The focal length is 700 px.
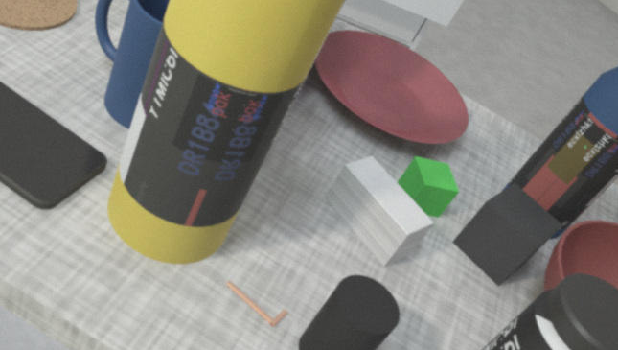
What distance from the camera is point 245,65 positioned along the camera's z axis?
14.31 inches

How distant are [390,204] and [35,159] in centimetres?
26.3

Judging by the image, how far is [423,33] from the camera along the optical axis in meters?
1.974

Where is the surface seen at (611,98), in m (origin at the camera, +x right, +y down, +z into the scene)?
(0.246, -0.062, 0.583)

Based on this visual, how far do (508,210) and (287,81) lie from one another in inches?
10.85

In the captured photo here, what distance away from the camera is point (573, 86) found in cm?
267.1

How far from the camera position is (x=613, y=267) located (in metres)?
0.626

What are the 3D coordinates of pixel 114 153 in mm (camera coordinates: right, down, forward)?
(-147, -16, 521)

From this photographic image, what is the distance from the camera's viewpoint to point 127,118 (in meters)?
0.540

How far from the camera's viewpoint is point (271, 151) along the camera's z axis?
59.8 cm

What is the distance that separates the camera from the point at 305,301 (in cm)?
49.5

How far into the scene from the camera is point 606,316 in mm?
371

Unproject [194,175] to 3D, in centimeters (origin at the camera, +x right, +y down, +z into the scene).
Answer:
(-6.9, 0.0, 41.5)

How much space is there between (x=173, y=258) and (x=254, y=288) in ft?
0.198

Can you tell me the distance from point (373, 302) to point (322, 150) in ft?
0.720

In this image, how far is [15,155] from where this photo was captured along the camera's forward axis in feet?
1.544

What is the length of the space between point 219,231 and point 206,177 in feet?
0.207
